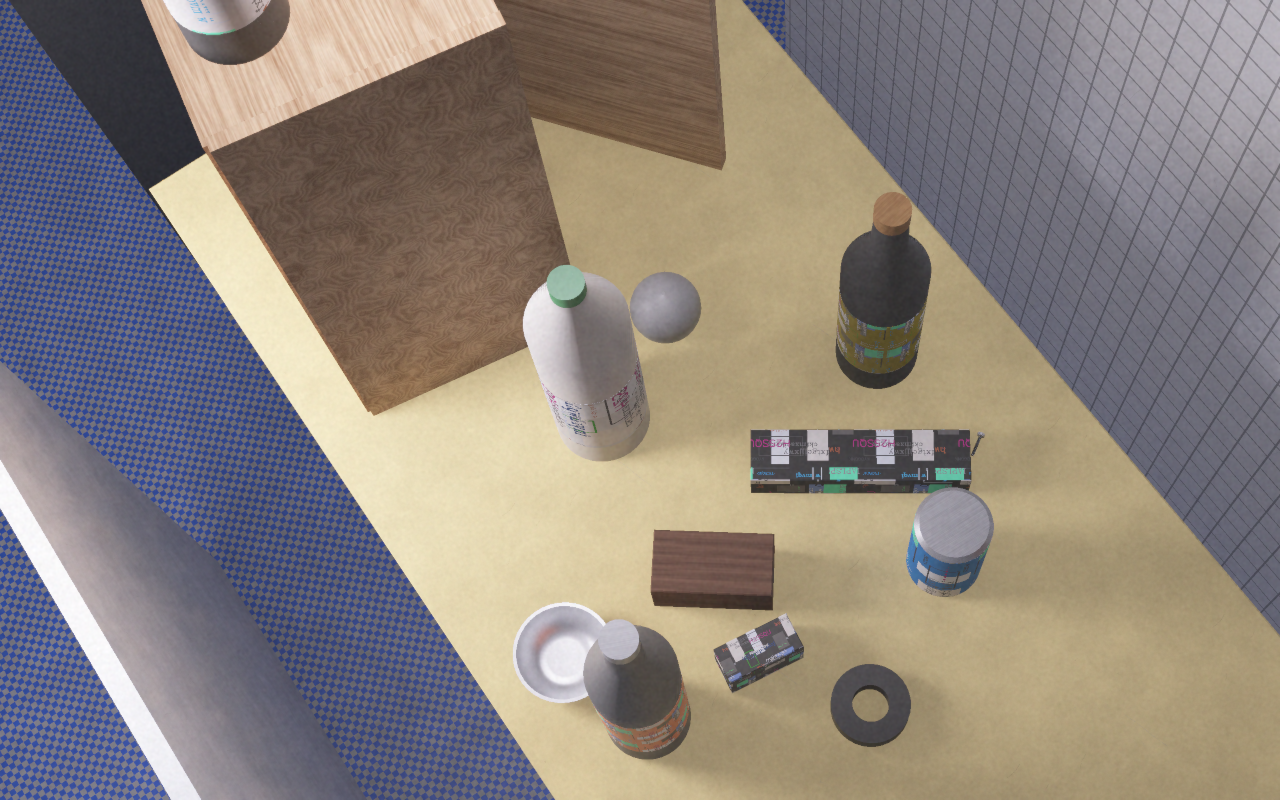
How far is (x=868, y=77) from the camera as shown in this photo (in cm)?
228.1

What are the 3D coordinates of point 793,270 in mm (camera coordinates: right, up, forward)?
(146, 123, 1782)

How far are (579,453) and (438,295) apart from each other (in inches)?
8.64

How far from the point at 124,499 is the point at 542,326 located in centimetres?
89.7

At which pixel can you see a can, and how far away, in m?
(949, 541), 1.554 m

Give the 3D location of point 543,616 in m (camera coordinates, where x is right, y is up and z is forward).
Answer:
(-0.086, -0.192, 1.663)

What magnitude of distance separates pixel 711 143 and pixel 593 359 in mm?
357

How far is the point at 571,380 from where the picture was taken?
1533mm

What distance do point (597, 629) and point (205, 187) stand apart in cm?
60.7

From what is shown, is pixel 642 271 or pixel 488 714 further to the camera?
pixel 488 714

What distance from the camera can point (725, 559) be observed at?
1.634 m

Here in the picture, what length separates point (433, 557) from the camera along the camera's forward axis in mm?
1710

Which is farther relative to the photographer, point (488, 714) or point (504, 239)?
point (488, 714)

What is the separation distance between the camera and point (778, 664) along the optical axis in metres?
1.628

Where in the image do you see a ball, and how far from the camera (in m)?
[665,307], 1.709 m

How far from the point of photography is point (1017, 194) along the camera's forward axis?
2088 mm

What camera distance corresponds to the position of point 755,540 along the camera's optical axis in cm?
163.7

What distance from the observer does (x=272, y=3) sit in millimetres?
1262

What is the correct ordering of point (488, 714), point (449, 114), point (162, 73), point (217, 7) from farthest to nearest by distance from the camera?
point (488, 714)
point (162, 73)
point (449, 114)
point (217, 7)
